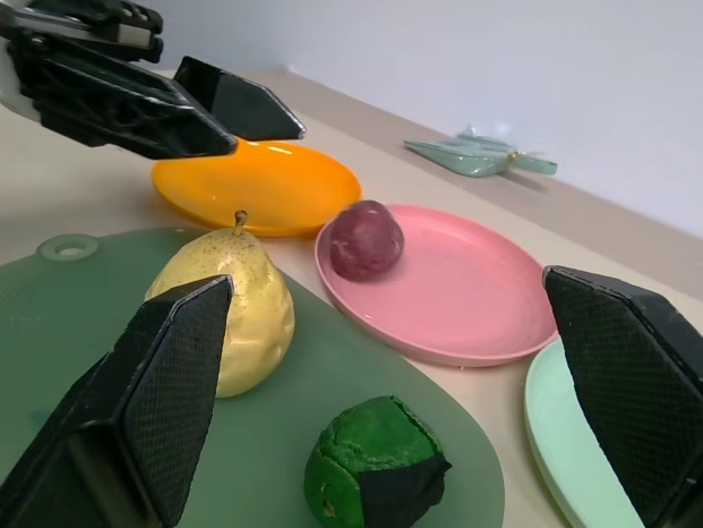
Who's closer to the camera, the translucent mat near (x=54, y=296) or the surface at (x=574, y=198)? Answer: The translucent mat near (x=54, y=296).
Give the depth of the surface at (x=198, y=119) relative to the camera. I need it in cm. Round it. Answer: 15cm.
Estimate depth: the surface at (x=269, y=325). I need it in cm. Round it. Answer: 21cm.
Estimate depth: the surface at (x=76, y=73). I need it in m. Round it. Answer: 0.14m.
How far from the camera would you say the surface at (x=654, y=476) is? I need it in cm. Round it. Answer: 7cm.
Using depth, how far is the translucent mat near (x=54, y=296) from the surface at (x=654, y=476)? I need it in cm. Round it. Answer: 31cm.
